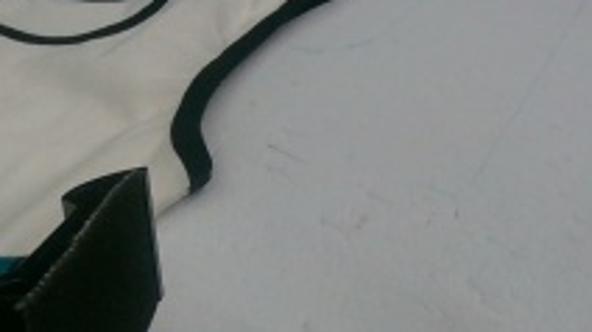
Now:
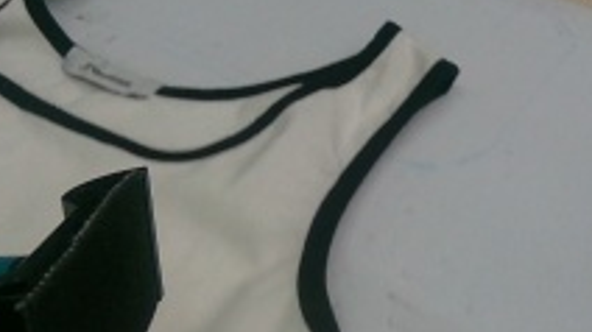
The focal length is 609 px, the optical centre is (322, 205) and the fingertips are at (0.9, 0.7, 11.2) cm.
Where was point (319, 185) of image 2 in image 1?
[201, 58]
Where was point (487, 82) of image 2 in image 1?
out of view
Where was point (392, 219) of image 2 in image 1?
[274, 86]
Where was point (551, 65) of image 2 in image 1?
out of view
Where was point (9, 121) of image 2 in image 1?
out of view
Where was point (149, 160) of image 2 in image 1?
[26, 42]
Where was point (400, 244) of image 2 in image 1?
[281, 105]
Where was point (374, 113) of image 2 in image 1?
[262, 8]
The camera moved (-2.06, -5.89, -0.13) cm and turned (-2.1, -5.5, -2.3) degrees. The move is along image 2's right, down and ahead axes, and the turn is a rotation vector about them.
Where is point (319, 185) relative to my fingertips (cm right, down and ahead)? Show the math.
In image 1: (201, 58)
Lens distortion: small
Without the rotation = (201, 58) rotated by (2.1, 5.5, 2.3) degrees = (266, 33)
Shift in y = 33 - 185 = -152 px
Pixels from centre = 33 - 205 = -172 px
Depth = (focal length * move down - pixels from centre * move ahead) / shift = (609 * (-5.89) - (-172) * (-0.13)) / (-152) = (-3587.01 - 22.36) / (-152) = -3609.37 / (-152) = 23.7 cm
Right of the camera = (x - centre x) * depth / focal length = (319 - 322) * 23.7 / 609 = -0.1 cm
Down from the camera = (y - centre y) * depth / focal length = (185 - 205) * 23.7 / 609 = -0.8 cm
From the fingertips = (right, down, depth) - fingertips = (-0.1, -0.8, 23.7) - (0.9, 0.7, 11.2) = (-1.0, -1.5, 12.5) cm
Would the fingertips close on that exact spot? no
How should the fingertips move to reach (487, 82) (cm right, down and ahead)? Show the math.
In image 1: out of view, so can't triangulate
Depth ~ 30.6 cm
Right of the camera = (x - centre x) * depth / focal length = (487 - 322) * 30.6 / 609 = 8.3 cm
Down from the camera = (y - centre y) * depth / focal length = (82 - 205) * 30.6 / 609 = -6.2 cm
From the fingertips = (right, down, depth) - fingertips = (8.3, -6.2, 30.6) - (0.9, 0.7, 11.2) = (7.4, -6.9, 19.4) cm
Would the fingertips close on that exact spot? no
